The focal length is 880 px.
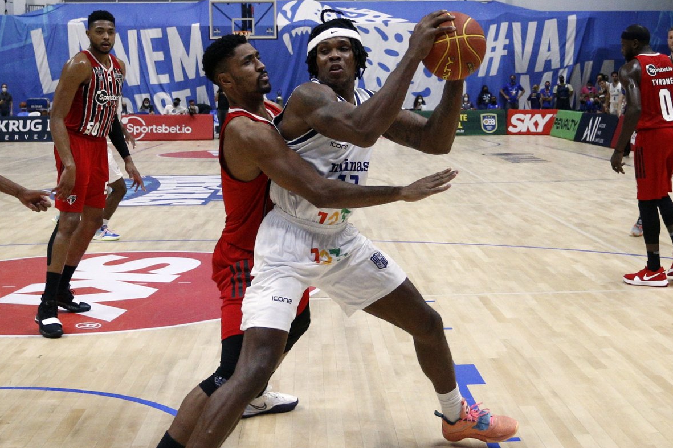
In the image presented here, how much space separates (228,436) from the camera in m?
3.57

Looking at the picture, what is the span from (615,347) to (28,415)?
3275 mm

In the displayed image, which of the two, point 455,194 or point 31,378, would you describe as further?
point 455,194

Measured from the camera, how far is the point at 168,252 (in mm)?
8579

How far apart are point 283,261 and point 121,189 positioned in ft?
13.5

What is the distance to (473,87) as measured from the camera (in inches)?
1099

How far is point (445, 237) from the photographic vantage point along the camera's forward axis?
365 inches

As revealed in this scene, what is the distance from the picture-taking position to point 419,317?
11.7 ft

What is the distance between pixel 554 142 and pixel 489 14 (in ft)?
18.9

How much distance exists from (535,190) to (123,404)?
9.35m

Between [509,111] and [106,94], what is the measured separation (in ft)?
66.7

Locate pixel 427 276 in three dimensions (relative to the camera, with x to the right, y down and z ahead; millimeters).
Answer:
(761, 433, 7372)

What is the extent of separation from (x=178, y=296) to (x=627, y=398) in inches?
139

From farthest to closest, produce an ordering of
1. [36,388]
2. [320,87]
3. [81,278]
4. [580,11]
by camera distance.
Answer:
[580,11]
[81,278]
[36,388]
[320,87]

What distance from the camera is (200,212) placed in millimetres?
11121

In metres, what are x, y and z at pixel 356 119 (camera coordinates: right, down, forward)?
(0.07, -0.36, 3.01)

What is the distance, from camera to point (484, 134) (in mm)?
24999

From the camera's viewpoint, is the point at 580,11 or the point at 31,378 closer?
the point at 31,378

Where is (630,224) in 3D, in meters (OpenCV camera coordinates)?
(3.33, 0.00, 9.83)

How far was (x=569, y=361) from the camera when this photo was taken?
5046 millimetres

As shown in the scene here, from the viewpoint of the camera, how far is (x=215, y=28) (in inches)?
1012

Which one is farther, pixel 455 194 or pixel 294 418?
pixel 455 194

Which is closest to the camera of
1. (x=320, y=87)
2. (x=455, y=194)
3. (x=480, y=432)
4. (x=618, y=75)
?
(x=320, y=87)
